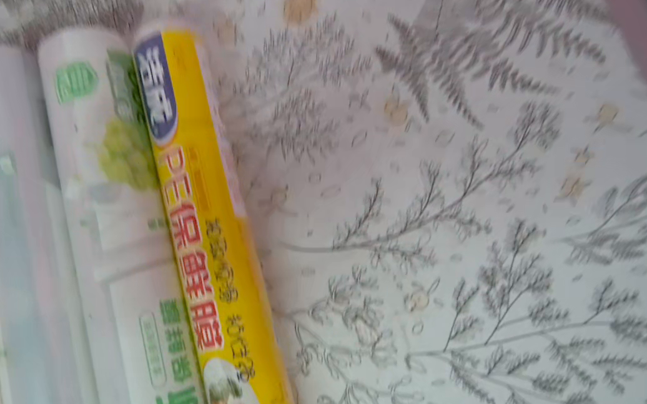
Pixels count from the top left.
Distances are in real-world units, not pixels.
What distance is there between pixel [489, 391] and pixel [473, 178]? About 10.4 cm
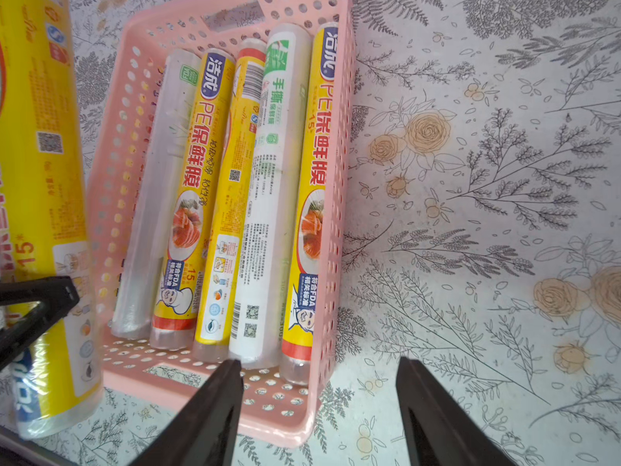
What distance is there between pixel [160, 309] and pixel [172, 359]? About 4.7 cm
